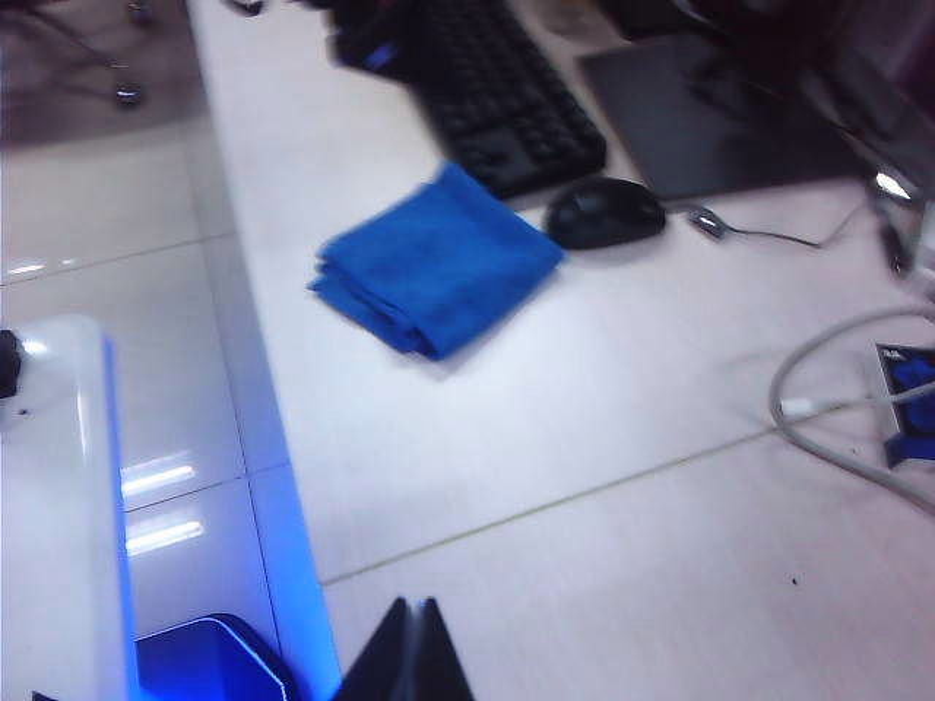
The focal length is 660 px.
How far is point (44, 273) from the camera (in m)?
1.56
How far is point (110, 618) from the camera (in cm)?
39.9
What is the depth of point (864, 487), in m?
0.48
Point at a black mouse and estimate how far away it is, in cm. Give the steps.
Position in the image: (599, 212)
Edge pixels: (546, 221), (657, 202)
Size in pixels = √((657 − 546)² + (221 − 202)²) = 113 px
Real size ≈ 10.3 cm
Depth = focal length × real size / size in pixels = 660 × 10.3 / 113 = 60.2 cm
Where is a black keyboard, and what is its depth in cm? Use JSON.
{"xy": [507, 120], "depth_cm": 62.8}
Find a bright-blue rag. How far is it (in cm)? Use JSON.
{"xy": [433, 270], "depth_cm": 55.0}
